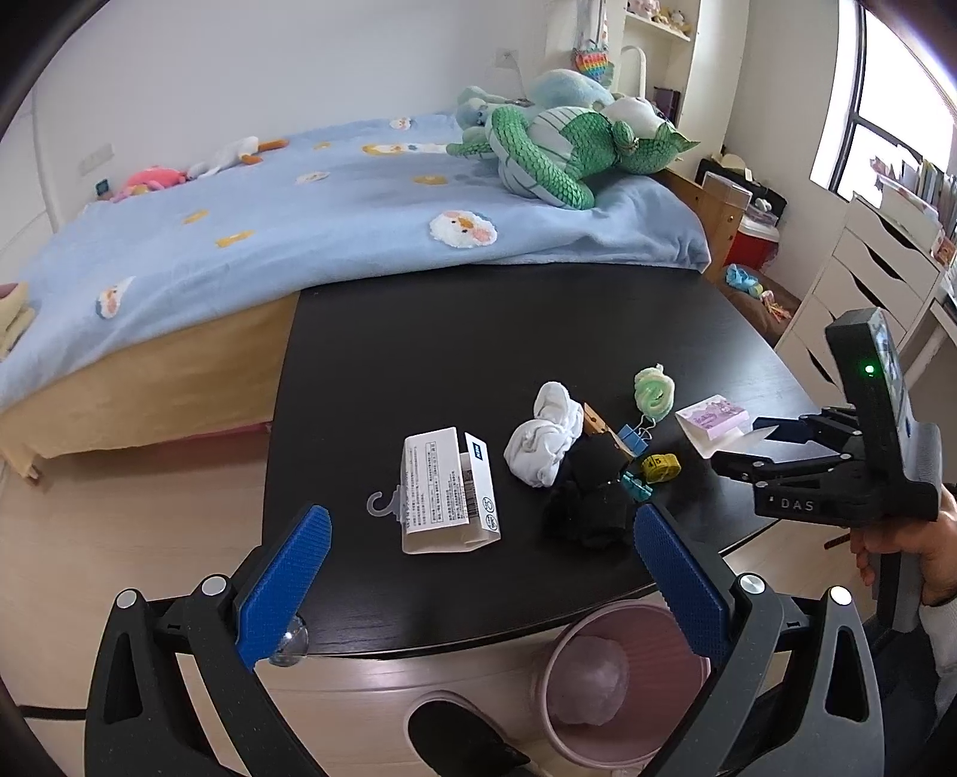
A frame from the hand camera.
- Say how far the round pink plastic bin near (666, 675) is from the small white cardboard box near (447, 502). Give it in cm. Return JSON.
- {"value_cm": 43.1}
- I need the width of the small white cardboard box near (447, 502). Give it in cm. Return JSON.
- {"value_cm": 5.3}
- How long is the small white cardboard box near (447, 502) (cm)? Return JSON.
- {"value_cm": 7.4}
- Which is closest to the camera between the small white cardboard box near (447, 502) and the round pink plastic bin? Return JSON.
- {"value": "small white cardboard box"}
